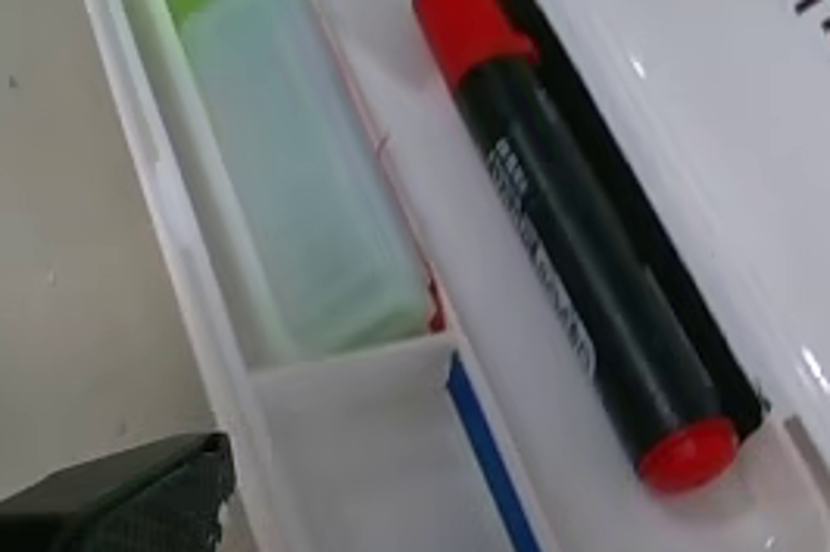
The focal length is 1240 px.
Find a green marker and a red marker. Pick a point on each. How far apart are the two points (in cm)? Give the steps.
Green marker: pixel (338, 260), depth ≈ 20.3 cm
Red marker: pixel (616, 316), depth ≈ 20.7 cm
Difference across the image ≈ 4.7 cm
Depth difference = 20.7 - 20.3 = 0.4 cm
Distance = √(difference across the image² + depth difference²) = √(4.7² + 0.4²) = 4.7 cm
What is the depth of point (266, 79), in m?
0.219
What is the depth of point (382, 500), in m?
0.192
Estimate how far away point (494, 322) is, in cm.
21.7
